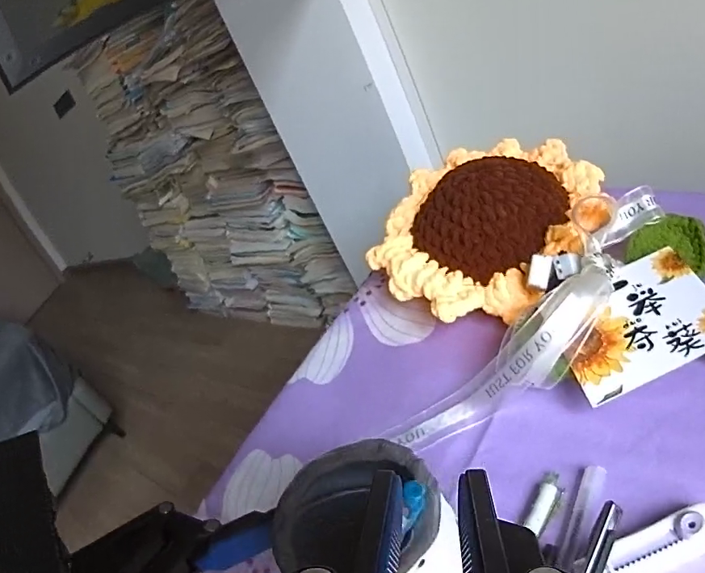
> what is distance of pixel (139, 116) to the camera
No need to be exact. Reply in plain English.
Roughly 120 centimetres from the viewpoint.
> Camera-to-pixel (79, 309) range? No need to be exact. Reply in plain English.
Depth: 260 centimetres.
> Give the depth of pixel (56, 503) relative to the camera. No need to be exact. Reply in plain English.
It's 130 centimetres away.
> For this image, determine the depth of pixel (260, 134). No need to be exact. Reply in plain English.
The depth is 96 centimetres.
